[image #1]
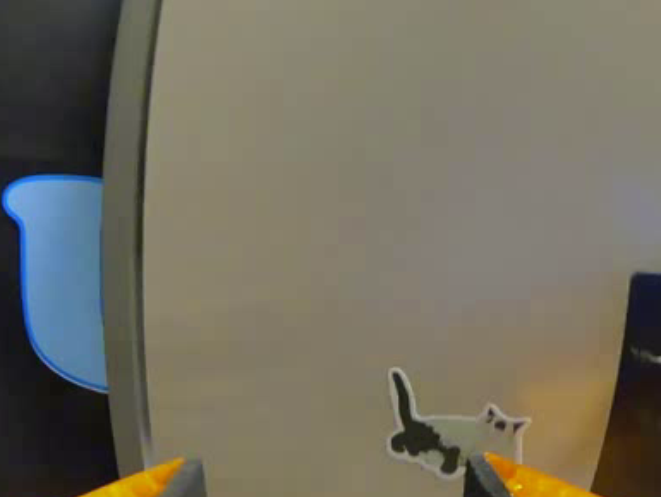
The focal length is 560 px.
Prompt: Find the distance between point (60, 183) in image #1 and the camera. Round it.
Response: About 60 centimetres

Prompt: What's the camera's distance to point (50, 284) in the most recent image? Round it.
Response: About 61 centimetres

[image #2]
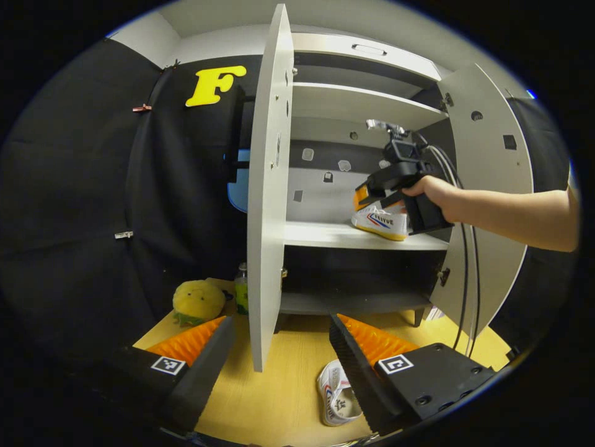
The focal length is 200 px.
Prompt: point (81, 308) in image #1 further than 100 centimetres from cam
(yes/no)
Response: No

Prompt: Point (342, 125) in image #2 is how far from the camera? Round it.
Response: About 63 centimetres

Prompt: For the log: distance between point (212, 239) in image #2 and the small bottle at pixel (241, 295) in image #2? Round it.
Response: About 36 centimetres

